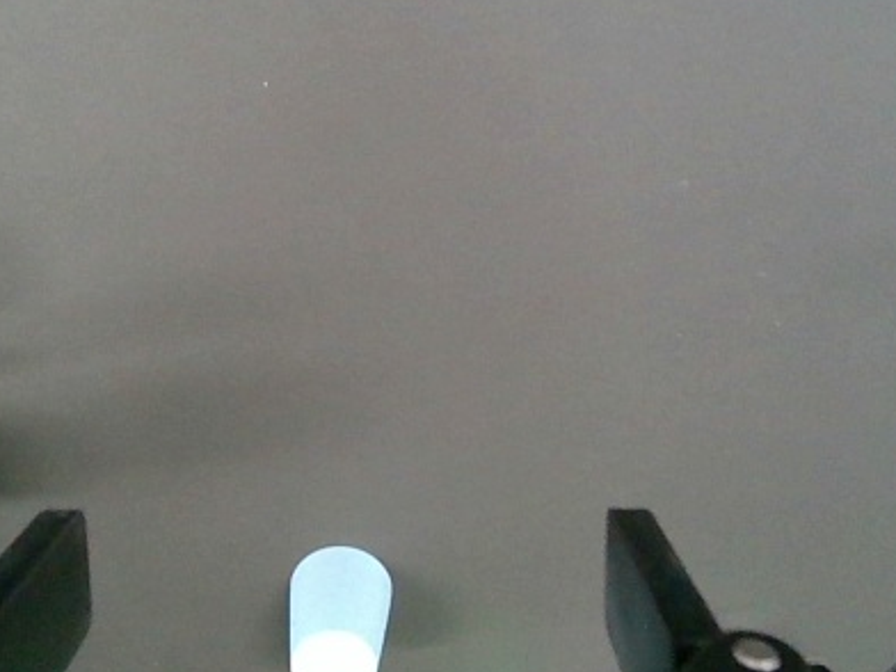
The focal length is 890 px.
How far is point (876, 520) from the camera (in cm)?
65.4
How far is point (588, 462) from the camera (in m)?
0.638
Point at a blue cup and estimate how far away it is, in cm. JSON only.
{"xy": [339, 625], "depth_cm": 57.9}
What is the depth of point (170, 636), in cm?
67.4
